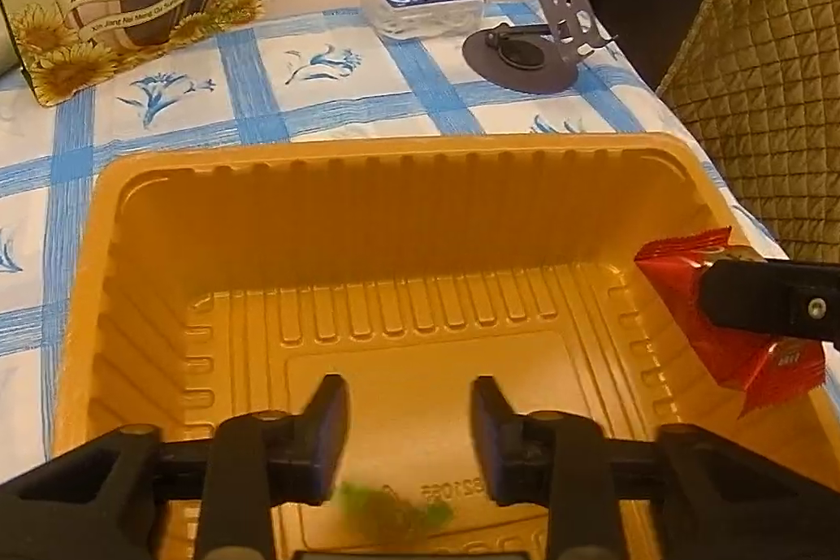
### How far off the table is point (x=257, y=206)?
Its height is 4.6cm.

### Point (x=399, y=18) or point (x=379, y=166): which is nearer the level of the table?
It's point (x=399, y=18).

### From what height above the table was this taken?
It's 23.3cm up.

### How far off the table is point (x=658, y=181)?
Its height is 5.2cm.

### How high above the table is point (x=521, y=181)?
It's 5.1cm up.

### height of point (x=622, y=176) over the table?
It's 5.2cm up.

